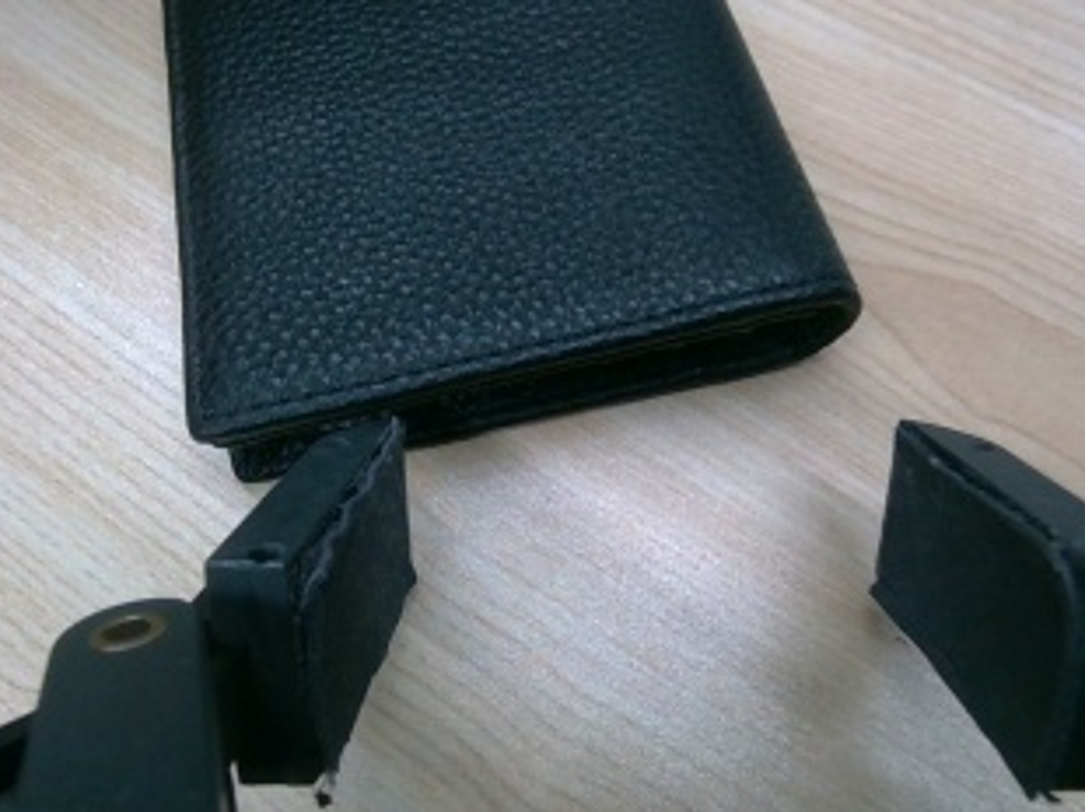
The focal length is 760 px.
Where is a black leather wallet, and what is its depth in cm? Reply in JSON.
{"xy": [505, 236], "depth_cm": 10.9}
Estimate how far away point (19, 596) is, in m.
0.104
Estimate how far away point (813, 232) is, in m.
0.109
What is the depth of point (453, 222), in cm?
11.0
